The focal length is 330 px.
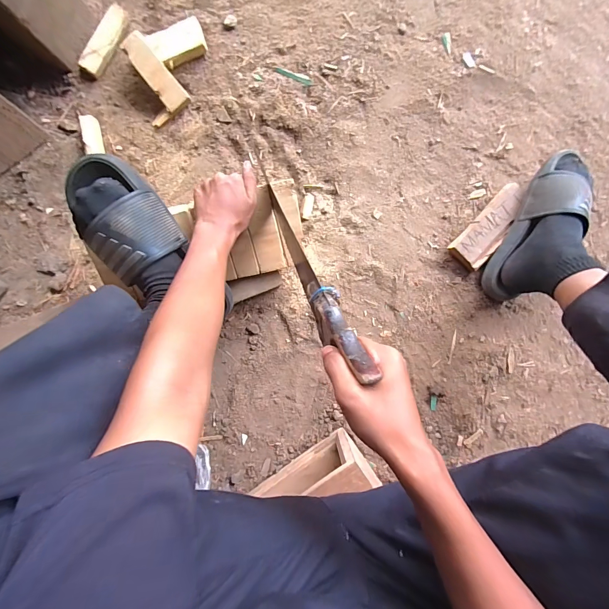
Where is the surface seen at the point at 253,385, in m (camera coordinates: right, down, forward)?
(-0.096, 0.151, 0.612)

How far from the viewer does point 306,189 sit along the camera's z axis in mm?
607

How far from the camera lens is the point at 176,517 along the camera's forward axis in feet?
0.617

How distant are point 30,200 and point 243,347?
487mm

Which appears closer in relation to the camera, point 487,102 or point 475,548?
point 475,548

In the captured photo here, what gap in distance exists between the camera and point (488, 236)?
573 mm

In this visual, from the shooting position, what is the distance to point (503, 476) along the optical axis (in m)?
0.293

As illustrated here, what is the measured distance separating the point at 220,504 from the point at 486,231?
1.873 ft

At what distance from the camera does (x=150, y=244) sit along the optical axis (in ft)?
1.308

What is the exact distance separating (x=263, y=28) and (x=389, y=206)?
0.406 m

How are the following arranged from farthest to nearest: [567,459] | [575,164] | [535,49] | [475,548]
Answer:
[535,49] > [575,164] > [567,459] > [475,548]

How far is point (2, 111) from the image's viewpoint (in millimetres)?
548

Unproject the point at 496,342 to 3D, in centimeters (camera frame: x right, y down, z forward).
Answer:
(35.1, 7.0, 60.0)

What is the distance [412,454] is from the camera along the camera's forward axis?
9.78 inches

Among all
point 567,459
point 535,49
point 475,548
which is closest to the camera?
point 475,548

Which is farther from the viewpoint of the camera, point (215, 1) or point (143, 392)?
point (215, 1)

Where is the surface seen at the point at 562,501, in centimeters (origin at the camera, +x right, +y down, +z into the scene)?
(20.1, 15.4, 25.6)

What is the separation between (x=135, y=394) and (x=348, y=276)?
0.440 metres

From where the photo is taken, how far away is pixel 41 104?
2.015 feet

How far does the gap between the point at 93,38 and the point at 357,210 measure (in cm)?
56.4

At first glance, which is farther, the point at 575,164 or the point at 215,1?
the point at 215,1

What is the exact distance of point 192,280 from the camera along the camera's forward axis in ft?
1.119

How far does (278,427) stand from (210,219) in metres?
0.396
